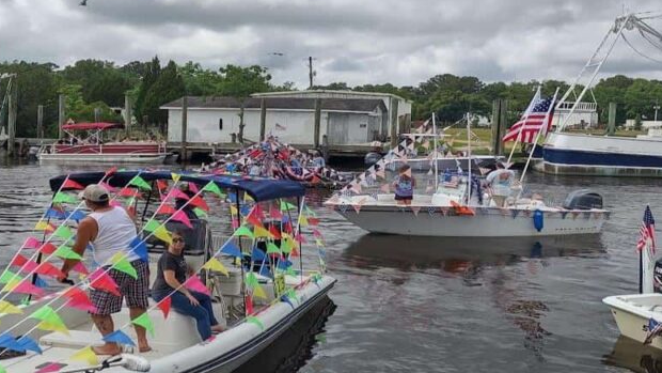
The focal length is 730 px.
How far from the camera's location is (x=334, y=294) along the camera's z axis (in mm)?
14963

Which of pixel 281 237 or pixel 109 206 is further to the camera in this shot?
pixel 281 237

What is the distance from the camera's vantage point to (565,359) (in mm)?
11447

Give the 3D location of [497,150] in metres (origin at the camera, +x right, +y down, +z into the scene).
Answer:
(10.61, -2.36, 47.79)

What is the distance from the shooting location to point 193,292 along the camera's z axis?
8717 millimetres

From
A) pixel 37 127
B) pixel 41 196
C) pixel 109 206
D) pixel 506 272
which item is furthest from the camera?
pixel 37 127

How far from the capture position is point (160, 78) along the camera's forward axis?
2922 inches

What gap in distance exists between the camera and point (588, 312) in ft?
46.7

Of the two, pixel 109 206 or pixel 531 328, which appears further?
pixel 531 328

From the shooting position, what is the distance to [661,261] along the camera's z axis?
12669 mm

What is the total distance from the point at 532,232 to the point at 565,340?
9.48 meters

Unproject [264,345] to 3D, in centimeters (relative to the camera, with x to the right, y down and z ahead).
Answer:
(-92, 218, 1005)

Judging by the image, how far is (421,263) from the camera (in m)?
18.3

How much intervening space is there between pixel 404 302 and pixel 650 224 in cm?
465

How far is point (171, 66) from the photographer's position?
75.7 metres

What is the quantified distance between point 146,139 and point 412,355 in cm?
4825

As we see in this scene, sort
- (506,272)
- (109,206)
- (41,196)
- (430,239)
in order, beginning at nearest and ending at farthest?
(109,206) → (506,272) → (430,239) → (41,196)

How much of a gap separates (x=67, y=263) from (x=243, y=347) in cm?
245

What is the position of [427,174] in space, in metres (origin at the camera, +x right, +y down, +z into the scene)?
(5.37, -0.68, 41.39)

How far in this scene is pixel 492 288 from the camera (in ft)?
52.3

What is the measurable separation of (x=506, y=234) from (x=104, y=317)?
15348 millimetres

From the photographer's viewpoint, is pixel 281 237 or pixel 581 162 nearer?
pixel 281 237

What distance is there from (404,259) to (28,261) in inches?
442
